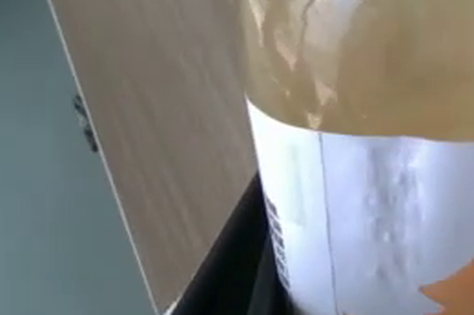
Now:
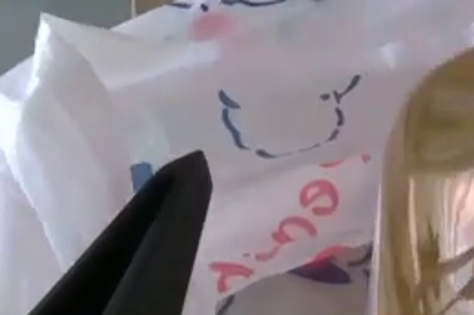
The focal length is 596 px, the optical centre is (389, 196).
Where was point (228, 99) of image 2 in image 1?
out of view
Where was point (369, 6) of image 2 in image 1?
hidden
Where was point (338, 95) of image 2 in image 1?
hidden
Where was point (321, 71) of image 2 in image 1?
hidden
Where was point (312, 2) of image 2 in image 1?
hidden
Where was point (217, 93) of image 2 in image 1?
out of view
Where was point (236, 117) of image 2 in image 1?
out of view
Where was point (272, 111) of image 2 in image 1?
out of view
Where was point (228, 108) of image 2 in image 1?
out of view
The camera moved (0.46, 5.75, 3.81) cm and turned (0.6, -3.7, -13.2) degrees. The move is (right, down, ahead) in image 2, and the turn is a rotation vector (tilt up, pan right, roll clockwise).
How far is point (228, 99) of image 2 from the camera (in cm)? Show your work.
Match in image 1: out of view, so can't triangulate
Depth by eye ≈ 13.9 cm
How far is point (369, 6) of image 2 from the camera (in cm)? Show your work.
Match in image 1: hidden, so can't triangulate
Depth by eye ≈ 15.2 cm
